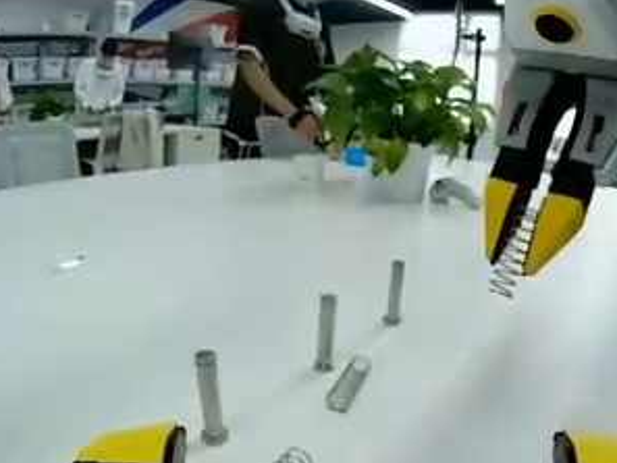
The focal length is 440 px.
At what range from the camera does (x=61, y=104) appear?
9.876 ft

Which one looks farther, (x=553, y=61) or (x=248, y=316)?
(x=248, y=316)

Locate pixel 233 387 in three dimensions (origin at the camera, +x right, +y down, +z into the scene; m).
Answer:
(-0.054, 0.106, 0.288)

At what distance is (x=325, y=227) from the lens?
2.286 ft

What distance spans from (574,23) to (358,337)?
0.28 meters

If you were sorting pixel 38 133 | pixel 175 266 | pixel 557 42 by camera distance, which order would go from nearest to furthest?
pixel 557 42, pixel 175 266, pixel 38 133

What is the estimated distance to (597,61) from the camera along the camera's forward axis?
0.628 ft

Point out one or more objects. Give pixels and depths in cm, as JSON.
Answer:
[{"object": "potted plant", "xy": [389, 109], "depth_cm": 81.8}]

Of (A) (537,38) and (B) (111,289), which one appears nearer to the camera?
(A) (537,38)

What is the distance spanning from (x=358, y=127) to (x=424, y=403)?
26.77 inches

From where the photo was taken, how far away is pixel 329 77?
890 mm

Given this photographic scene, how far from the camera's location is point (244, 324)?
37.6 centimetres

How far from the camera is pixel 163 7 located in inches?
181.70

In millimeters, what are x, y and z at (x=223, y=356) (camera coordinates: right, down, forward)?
(-67, 94, 324)

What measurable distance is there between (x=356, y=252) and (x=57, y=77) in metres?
5.01

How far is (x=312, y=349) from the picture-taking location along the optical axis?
340 millimetres

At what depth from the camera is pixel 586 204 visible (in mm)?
198

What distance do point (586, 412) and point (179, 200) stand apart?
767mm
